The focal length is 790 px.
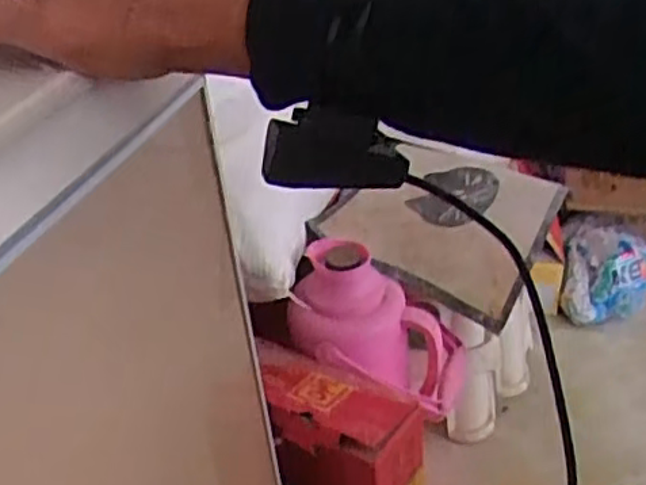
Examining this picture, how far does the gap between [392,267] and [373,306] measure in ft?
0.230

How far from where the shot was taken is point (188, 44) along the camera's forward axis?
36.5 cm

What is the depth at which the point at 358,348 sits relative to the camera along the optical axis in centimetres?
92.0

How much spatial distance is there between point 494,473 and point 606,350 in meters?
0.334

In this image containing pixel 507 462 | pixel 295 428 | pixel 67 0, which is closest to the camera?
pixel 67 0

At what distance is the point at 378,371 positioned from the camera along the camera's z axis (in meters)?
0.944

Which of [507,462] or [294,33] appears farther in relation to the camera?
[507,462]

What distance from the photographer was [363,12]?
1.212 ft

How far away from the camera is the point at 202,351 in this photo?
856mm

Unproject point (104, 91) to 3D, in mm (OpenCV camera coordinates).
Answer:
(-102, -71, 375)

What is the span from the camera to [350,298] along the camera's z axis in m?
0.914

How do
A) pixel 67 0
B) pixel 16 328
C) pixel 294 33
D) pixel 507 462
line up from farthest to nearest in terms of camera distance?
1. pixel 507 462
2. pixel 16 328
3. pixel 294 33
4. pixel 67 0

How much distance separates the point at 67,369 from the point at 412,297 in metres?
0.405

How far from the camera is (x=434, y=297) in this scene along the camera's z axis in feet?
3.196

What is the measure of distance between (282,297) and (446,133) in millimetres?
553

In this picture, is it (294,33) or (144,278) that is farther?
(144,278)

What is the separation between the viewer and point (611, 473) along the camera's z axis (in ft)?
3.302

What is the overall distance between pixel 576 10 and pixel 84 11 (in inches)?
8.86

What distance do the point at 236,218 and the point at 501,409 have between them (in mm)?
541

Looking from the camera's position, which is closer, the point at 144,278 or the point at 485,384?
the point at 144,278

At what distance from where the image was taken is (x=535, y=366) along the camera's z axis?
1.161m

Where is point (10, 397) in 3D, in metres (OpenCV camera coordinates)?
(-0.303, 0.150, 0.777)

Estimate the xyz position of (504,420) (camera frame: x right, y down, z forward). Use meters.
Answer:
(0.265, 0.260, 1.148)
